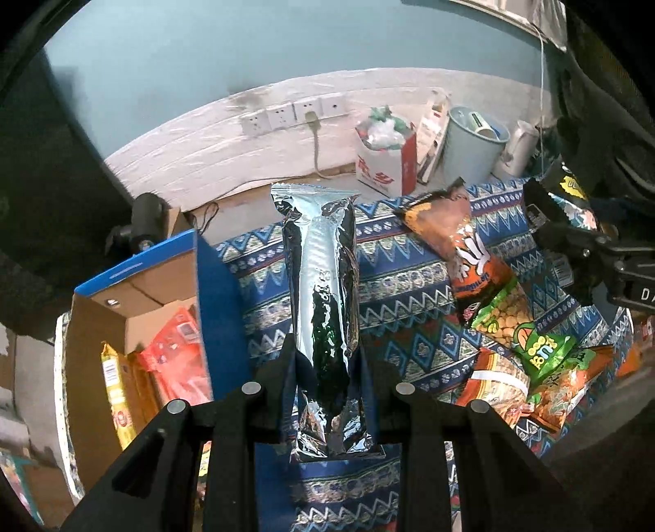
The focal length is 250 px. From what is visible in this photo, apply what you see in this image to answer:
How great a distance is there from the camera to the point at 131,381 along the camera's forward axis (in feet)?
0.721

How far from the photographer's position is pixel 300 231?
0.376ft

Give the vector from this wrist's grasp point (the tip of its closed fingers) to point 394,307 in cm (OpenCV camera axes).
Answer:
(8.0, 0.2, 15.3)

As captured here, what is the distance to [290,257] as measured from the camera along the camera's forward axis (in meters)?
0.113

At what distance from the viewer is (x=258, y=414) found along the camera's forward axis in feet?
0.224

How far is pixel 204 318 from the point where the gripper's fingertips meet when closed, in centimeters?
11.1

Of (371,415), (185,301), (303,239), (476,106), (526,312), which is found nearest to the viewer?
(371,415)

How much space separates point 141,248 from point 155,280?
0.568 meters

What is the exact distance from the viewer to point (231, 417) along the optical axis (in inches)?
2.43

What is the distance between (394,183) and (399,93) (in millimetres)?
334

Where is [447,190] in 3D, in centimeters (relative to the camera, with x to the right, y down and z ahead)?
(14.5, -10.1, 26.2)

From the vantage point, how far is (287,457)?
0.209 m

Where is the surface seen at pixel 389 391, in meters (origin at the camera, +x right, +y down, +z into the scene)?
(0.022, 0.039, 0.077)

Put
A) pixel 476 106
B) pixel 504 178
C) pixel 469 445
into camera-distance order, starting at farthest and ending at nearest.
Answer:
pixel 504 178 → pixel 476 106 → pixel 469 445

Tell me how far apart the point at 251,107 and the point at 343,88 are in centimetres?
28.7

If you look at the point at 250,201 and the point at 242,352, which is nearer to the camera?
the point at 242,352

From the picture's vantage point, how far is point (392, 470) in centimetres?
18.9

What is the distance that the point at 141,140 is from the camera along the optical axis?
1.819 ft

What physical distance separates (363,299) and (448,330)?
4.35 inches

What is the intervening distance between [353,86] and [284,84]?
21.5 centimetres

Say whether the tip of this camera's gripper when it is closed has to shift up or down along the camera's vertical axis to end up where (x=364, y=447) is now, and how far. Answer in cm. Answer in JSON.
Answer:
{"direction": "down", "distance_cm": 3.9}

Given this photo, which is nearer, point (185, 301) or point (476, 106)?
point (185, 301)

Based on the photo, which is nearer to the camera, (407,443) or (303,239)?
(407,443)

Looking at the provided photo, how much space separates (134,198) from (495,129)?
1382mm

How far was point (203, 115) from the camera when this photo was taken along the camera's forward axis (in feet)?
1.900

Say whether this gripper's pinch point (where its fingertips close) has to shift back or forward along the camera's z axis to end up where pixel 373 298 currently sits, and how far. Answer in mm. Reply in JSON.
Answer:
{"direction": "forward", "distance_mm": 157}

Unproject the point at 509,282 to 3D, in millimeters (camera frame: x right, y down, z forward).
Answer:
(215, 8, 238)
